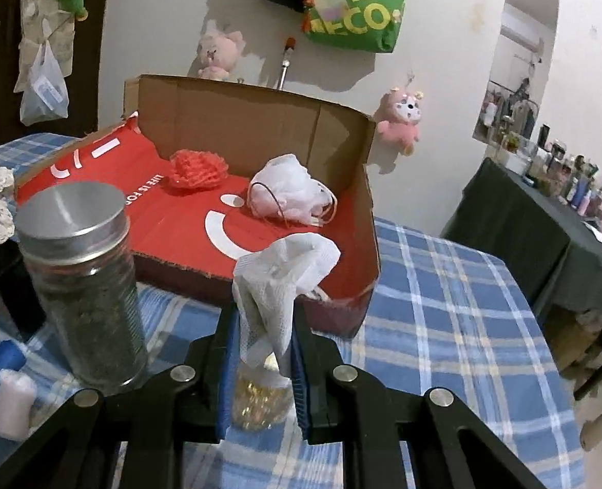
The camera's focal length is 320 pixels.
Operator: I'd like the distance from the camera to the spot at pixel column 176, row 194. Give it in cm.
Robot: 38.4 centimetres
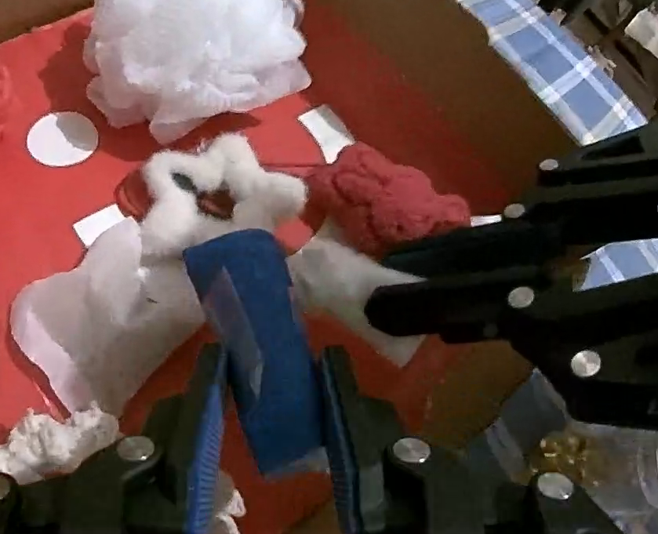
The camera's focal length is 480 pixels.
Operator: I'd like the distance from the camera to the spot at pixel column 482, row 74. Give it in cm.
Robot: 19.5 centimetres
